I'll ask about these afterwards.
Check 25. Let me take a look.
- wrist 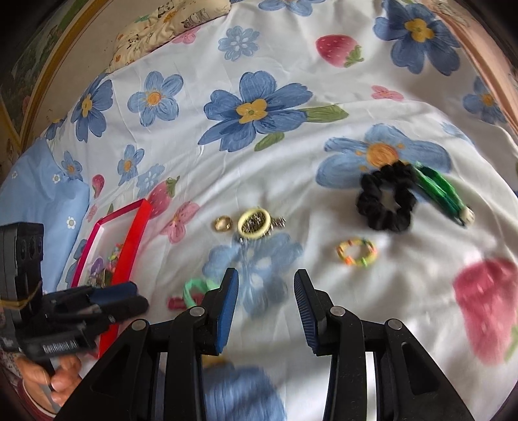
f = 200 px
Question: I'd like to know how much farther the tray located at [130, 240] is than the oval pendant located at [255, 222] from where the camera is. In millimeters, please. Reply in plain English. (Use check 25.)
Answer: About 46 mm.

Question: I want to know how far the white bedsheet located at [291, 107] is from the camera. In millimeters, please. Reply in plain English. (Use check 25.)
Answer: Roughly 371 mm from the viewpoint.

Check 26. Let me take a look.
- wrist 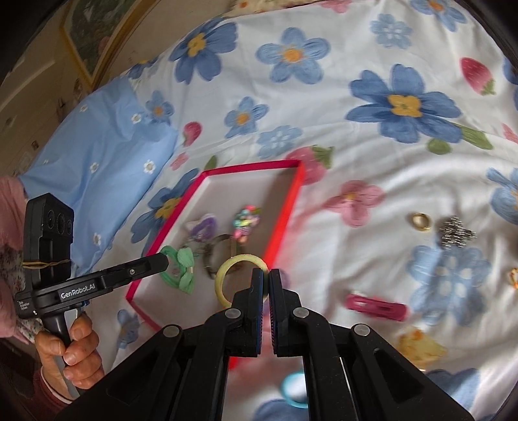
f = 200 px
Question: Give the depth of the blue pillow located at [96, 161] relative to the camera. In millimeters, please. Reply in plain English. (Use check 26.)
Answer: Approximately 595 mm.

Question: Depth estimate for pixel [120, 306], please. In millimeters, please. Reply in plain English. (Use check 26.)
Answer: That's 322 mm.

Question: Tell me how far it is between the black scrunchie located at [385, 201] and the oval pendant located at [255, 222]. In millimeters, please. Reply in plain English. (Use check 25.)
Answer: Approximately 139 mm.

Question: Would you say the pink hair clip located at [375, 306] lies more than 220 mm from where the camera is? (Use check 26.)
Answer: no

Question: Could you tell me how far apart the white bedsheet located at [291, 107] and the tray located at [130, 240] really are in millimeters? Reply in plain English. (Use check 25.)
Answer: Approximately 401 mm.

